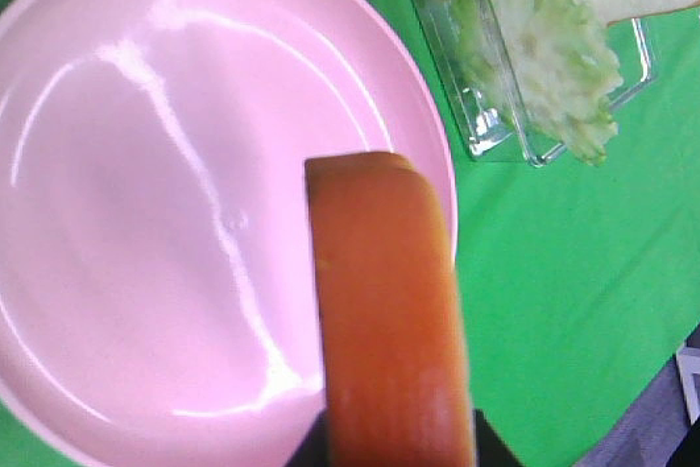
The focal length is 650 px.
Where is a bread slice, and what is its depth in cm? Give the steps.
Pixel: (393, 343)
Opposite edges: (327, 397), (467, 386)
Size in pixels = sqrt((467 - 327)^2 + (397 - 386)^2) = 140 px
Physical size: about 1.8 cm
Distance from the camera = focal length * physical size / size in pixels = 650 * 1.8 / 140 = 8.4 cm
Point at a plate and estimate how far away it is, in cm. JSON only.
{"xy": [148, 327], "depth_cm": 24.5}
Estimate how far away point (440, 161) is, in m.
0.312
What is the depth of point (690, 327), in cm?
55.1
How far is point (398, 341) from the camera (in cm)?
8.3
